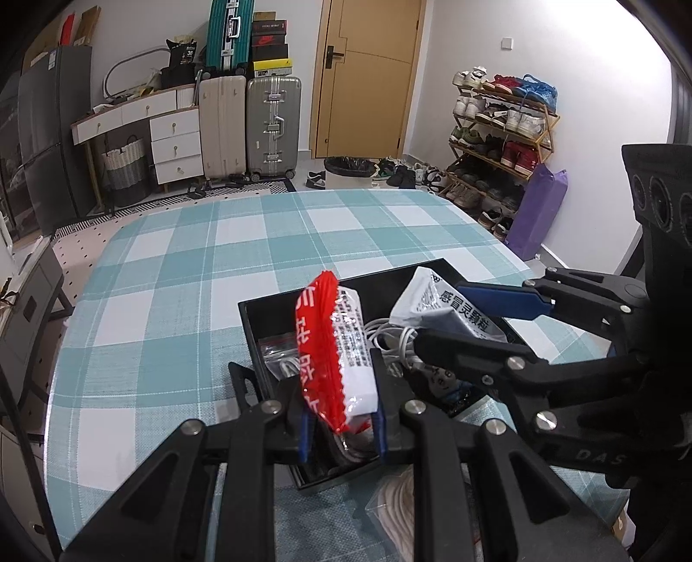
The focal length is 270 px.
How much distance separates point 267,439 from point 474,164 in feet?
6.19

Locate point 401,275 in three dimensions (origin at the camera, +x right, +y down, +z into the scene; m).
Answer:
(0.046, -0.010, 0.214)

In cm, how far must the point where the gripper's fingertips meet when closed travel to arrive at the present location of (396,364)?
4.8

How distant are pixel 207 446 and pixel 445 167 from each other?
2.35m

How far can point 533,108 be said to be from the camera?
0.90m

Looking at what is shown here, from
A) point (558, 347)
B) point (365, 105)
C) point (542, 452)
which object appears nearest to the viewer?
point (542, 452)

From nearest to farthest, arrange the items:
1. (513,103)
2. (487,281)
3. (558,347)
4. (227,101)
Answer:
(558,347) < (487,281) < (513,103) < (227,101)

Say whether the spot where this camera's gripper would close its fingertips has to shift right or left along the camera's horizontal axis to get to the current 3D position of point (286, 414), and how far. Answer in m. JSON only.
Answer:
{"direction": "left", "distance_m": 0.018}

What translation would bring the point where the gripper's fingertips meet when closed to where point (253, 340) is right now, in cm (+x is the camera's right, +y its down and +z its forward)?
(-5.2, -0.4, 1.3)

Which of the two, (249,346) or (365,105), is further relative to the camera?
(365,105)

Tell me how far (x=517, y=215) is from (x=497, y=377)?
1.44 metres

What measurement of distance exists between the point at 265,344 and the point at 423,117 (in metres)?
2.57

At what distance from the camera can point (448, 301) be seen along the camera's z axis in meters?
0.14

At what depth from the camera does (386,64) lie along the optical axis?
1.68 meters

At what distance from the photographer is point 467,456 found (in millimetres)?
63

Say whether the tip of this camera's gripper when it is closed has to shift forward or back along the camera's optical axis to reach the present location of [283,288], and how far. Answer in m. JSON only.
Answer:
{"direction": "forward", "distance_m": 0.153}

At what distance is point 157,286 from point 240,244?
0.13 meters

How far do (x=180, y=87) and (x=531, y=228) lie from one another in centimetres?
216.9

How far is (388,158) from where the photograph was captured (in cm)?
214.3

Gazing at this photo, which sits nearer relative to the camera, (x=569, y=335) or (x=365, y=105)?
(x=569, y=335)

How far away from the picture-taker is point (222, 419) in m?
0.17

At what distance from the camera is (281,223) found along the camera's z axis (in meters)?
0.39

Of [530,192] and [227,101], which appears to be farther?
[227,101]

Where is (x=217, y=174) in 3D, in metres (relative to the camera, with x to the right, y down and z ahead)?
(-0.854, -0.757, 1.524)

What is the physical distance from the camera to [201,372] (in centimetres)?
19.5

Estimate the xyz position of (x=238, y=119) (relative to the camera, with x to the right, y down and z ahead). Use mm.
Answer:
(-658, -1051, 1319)

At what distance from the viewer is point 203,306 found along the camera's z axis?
0.25 m
